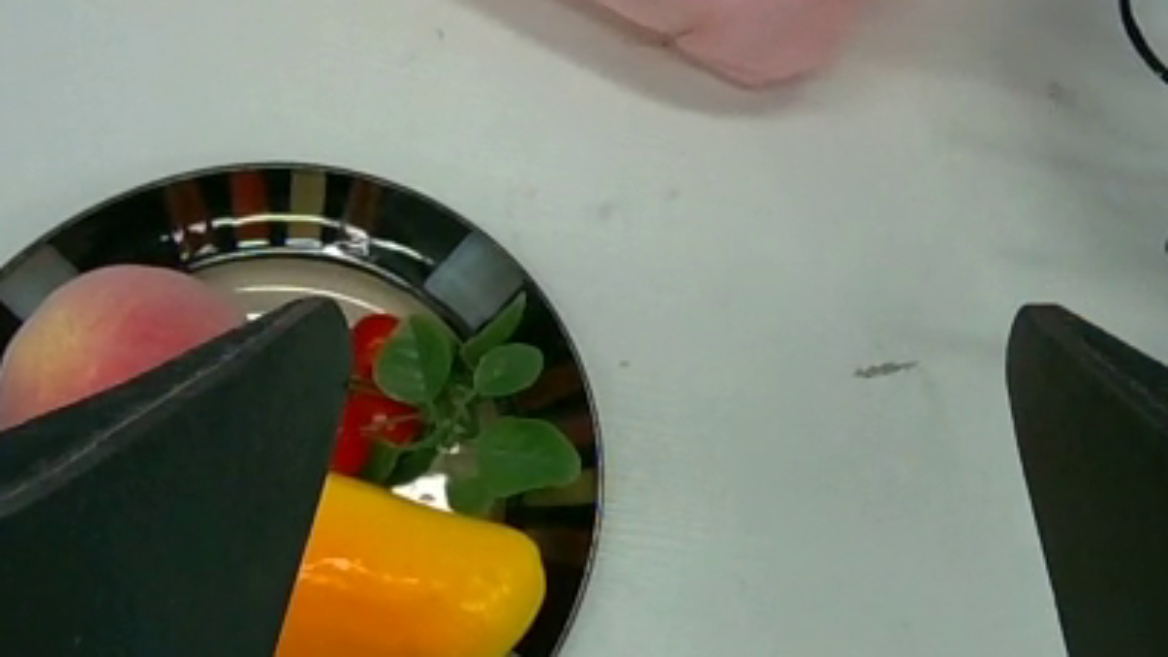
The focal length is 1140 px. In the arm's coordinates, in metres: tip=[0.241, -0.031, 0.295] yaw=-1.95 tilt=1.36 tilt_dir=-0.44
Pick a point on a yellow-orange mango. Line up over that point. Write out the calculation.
Yellow-orange mango: pixel (399, 600)
Where the gripper would land: (516, 568)
Gap right in the picture ≈ -0.034 m
Gap up in the picture ≈ -0.010 m
Picture right, in the arm's axes = (cos(yaw), sin(yaw)) = (cos(-1.95), sin(-1.95)) = (-0.370, -0.929)
Picture up, in the arm's axes = (-sin(yaw), cos(yaw)) = (0.929, -0.370)
Move = gap right * picture right + gap up * picture up = -0.034 * (-0.370, -0.929) + (-0.010) * (0.929, -0.370) = (0.003, 0.035) m
Goal = tip + move = (0.241, -0.031) + (0.003, 0.035) = (0.244, 0.004) m
Distance to move = sqrt(0.003^2 + 0.035^2) = 0.035 m
Lined up already (within 0.02 m)? 0.035 >= 0.02, so no
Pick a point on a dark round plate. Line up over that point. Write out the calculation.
Dark round plate: pixel (326, 204)
Where the gripper would land: (516, 568)
Gap right in the picture ≈ -0.075 m
Gap up in the picture ≈ 0.126 m
Picture right, in the arm's axes = (cos(yaw), sin(yaw)) = (cos(-1.95), sin(-1.95)) = (-0.370, -0.929)
Picture up, in the arm's axes = (-sin(yaw), cos(yaw)) = (0.929, -0.370)
Move = gap right * picture right + gap up * picture up = -0.075 * (-0.370, -0.929) + 0.126 * (0.929, -0.370) = (0.145, 0.023) m
Goal = tip + move = (0.241, -0.031) + (0.145, 0.023) = (0.386, -0.008) m
Distance to move = sqrt(0.145^2 + 0.023^2) = 0.147 m
Lined up already (within 0.02 m)? 0.147 >= 0.02, so no
